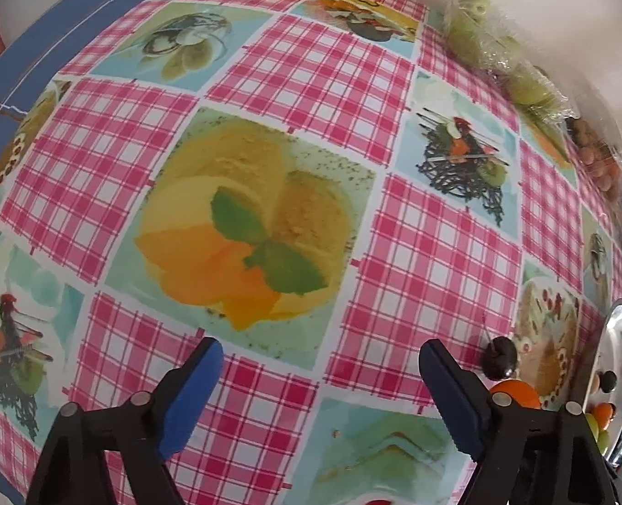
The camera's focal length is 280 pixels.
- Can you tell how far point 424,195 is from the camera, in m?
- Around 0.164 m.
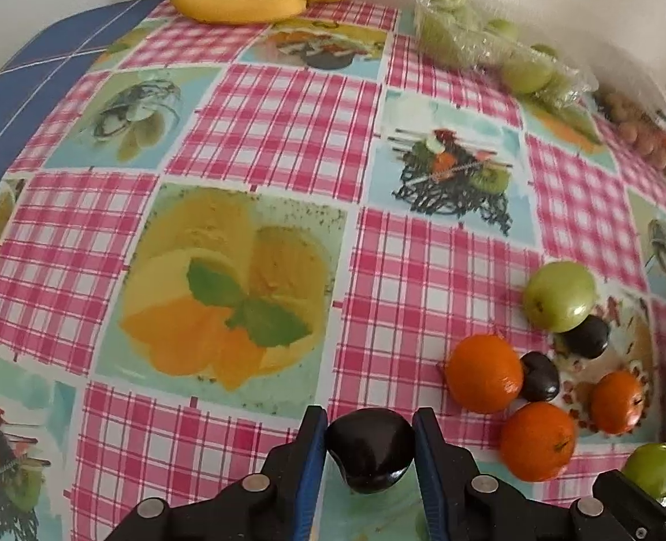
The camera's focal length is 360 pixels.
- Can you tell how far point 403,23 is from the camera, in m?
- Around 0.330 m.
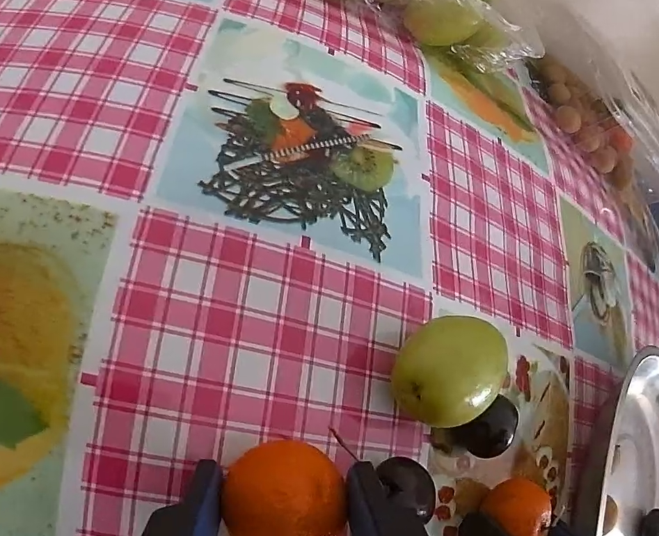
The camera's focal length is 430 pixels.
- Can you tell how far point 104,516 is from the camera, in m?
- Around 0.097 m.
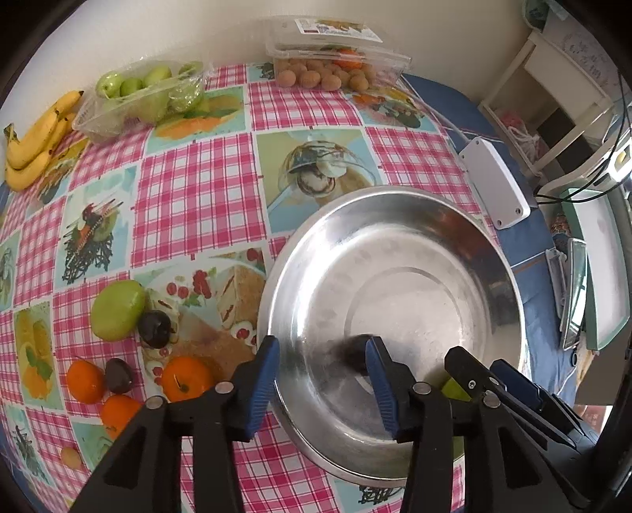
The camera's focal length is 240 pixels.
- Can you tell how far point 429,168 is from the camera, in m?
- Around 0.242 m.
